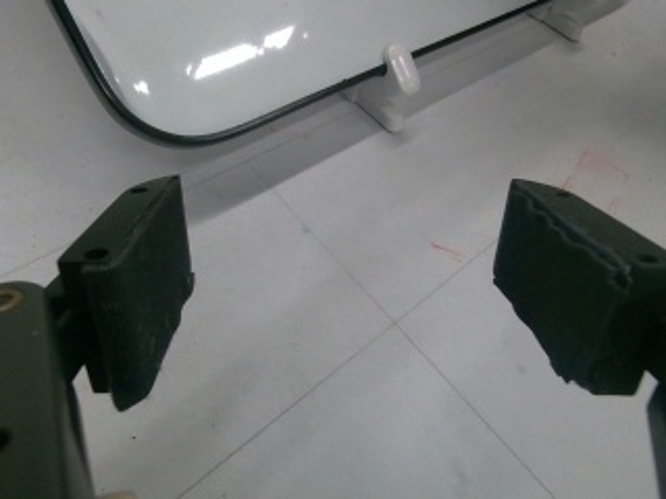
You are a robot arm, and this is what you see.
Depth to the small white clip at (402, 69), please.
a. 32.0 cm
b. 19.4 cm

b

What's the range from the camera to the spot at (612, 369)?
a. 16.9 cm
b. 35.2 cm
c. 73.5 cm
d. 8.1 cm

d

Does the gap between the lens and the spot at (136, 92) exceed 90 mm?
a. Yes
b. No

a

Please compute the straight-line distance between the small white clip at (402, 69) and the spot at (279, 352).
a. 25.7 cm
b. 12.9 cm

b

